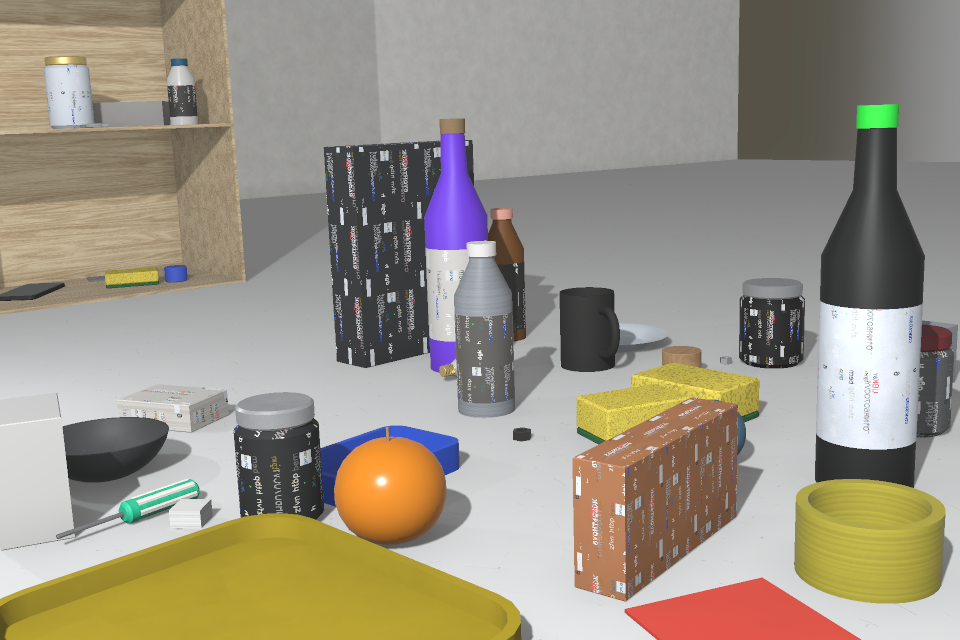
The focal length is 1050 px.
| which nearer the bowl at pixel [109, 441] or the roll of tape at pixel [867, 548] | The roll of tape |
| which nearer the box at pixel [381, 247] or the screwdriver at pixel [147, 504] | The screwdriver |
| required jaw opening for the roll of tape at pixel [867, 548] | 88 millimeters |
